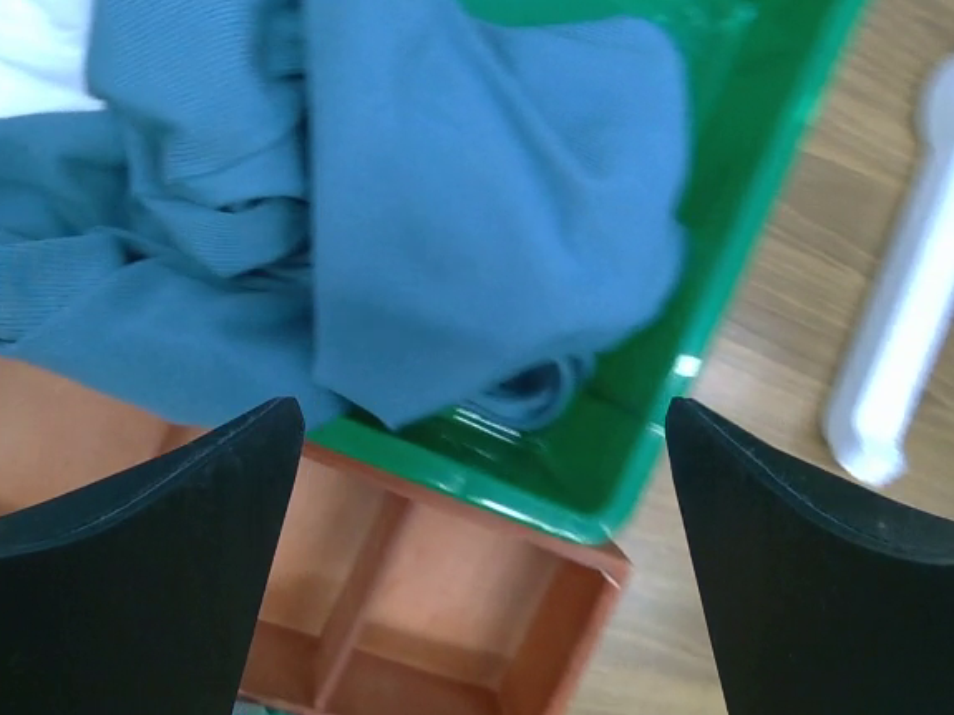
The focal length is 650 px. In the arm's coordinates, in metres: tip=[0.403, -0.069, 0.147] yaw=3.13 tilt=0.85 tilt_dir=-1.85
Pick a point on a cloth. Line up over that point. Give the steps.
Cloth: at (375, 199)
Spot straight below the gripper: (439, 383)
Gap right in the image ≈ -0.020 m
Gap up in the image ≈ 0.055 m
Image right, in the arm's axes = (cos(yaw), sin(yaw)) = (cos(3.13), sin(3.13)) = (-1.000, 0.012)
Image up, in the arm's axes = (-sin(yaw), cos(yaw)) = (-0.012, -1.000)
Move = gap right × image right + gap up × image up = -0.020 × (-1.000, 0.012) + 0.055 × (-0.012, -1.000) = (0.019, -0.055) m
Goal = tip + move = (0.403, -0.069) + (0.019, -0.055) = (0.422, -0.124) m
Length of the move = √(0.019² + (-0.055)²) = 0.058 m
Already lined up (within 0.02 m)? 0.058 ≥ 0.02, so no
